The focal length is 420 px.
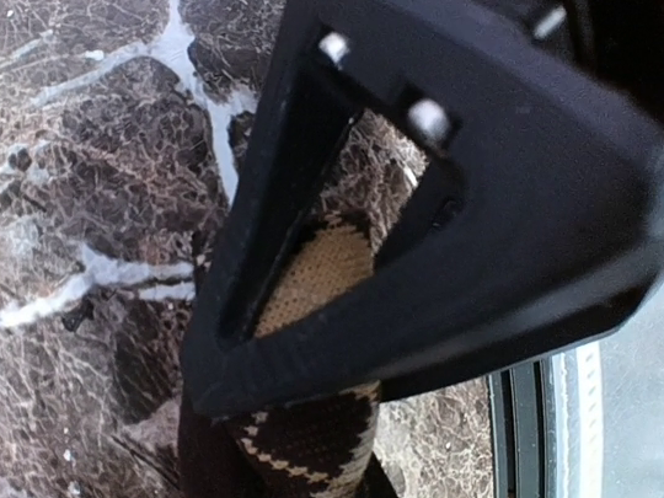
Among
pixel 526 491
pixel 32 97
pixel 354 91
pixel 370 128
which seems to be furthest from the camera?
pixel 526 491

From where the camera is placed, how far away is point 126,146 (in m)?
0.096

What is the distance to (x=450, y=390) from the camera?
0.485ft

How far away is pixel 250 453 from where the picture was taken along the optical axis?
72mm

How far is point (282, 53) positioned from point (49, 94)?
0.070m

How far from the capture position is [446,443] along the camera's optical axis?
0.142 meters

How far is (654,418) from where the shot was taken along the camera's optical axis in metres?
0.317

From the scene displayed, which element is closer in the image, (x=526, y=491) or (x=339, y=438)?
(x=339, y=438)

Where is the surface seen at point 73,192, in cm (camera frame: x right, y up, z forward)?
(-6.1, 1.3, 8.7)

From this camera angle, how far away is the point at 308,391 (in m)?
0.066

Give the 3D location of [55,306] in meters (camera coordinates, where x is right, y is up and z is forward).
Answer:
(-0.062, -0.013, 0.081)

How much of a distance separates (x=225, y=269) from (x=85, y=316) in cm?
4.2

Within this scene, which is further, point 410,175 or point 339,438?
point 410,175

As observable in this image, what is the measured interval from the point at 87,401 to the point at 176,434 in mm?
23

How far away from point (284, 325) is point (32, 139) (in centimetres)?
7.6

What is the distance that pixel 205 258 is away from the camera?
0.342ft

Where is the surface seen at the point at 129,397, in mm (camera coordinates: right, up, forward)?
(-47, -35, 87)

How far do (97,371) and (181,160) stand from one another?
0.057m

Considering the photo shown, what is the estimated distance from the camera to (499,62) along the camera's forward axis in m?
0.040

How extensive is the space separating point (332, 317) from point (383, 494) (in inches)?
1.45

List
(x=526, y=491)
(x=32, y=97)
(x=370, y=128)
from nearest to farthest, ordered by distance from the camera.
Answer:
(x=32, y=97) → (x=370, y=128) → (x=526, y=491)

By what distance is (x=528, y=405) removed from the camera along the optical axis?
17.8 centimetres

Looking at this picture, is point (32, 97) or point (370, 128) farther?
point (370, 128)
